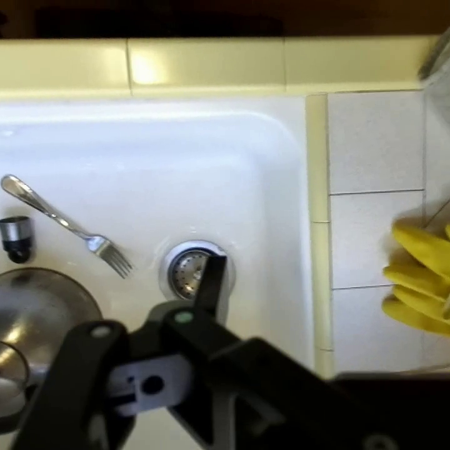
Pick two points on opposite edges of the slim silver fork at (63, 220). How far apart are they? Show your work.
Real size ≈ 21.2 cm
Edge pixels: (3, 176), (131, 270)
Apparent size = √((131 - 3)² + (270 - 176)²) = 159 px
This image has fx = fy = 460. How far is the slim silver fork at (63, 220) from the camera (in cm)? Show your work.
Depth = focal length · real size / apparent size = 460 · 21.2 / 159 = 61.3 cm
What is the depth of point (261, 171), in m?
0.608
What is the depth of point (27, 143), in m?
0.600
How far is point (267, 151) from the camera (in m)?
0.548
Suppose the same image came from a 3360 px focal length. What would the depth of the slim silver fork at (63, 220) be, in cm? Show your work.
Depth = focal length · real size / apparent size = 3360 · 21.2 / 159 = 448.0 cm
